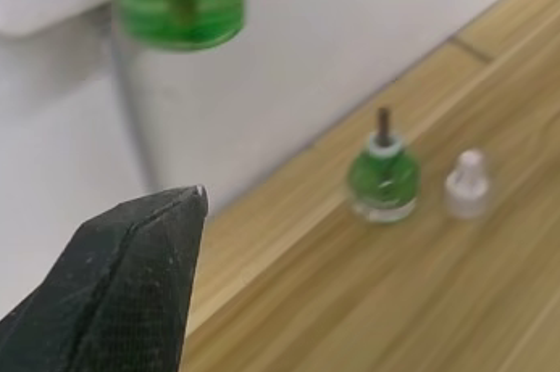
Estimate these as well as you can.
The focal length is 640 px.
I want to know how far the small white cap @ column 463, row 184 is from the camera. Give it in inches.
15.1 in
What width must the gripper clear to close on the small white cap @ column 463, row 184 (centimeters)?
2.7 cm
